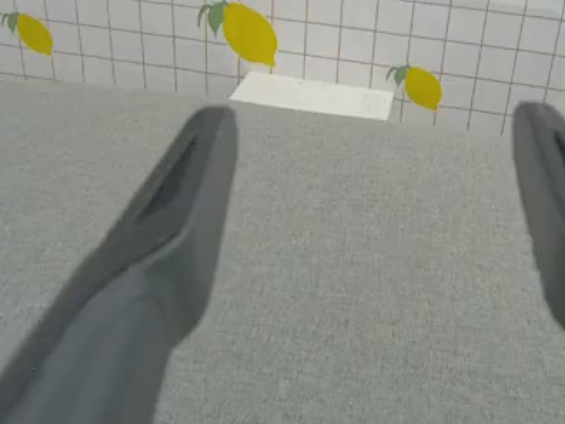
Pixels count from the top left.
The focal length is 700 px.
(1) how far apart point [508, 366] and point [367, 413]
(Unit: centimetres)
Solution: Approximately 6 cm
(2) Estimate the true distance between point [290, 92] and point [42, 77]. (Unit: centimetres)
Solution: Approximately 43 cm
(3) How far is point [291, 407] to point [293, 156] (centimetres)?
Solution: Approximately 19 cm
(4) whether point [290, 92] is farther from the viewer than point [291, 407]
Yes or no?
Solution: Yes
